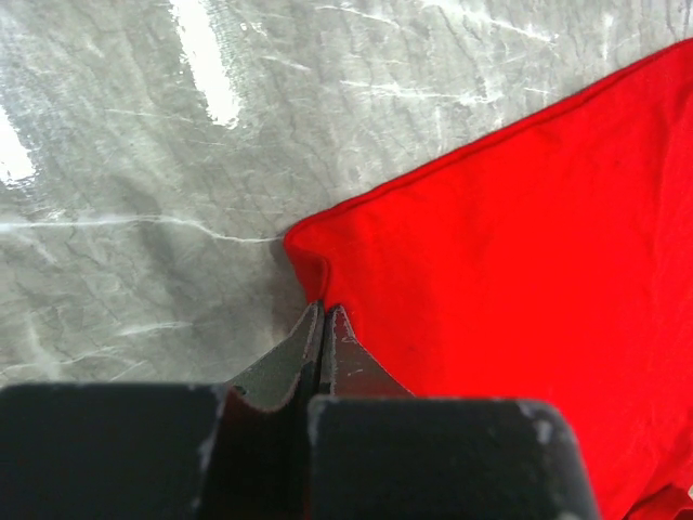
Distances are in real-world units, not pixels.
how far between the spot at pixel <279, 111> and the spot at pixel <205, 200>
4.5 centimeters or so.
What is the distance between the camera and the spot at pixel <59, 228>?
14.3 centimeters from the camera.
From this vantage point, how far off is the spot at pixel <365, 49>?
The depth is 17.1 centimeters.
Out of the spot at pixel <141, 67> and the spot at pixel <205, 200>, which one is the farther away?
the spot at pixel <205, 200>
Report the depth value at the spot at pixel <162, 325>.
It's roughly 17.0 centimeters from the lens.
